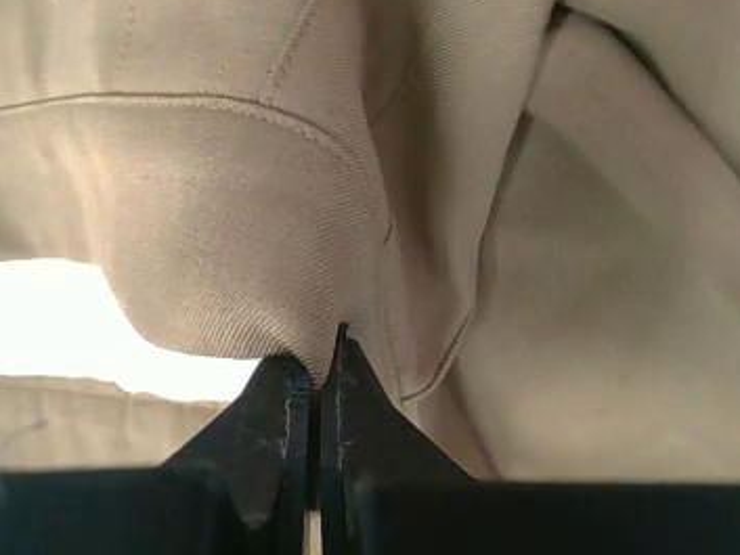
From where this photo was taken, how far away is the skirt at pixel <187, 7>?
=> Approx. 15.1 cm
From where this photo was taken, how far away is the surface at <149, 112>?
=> Approx. 15.5 cm
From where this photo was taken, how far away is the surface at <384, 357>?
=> Approx. 15.9 cm
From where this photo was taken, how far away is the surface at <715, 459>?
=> Approx. 18.4 cm
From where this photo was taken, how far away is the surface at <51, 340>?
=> Approx. 24.7 cm
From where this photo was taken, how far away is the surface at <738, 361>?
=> Approx. 17.5 cm
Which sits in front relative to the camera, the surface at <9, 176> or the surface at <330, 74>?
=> The surface at <330, 74>
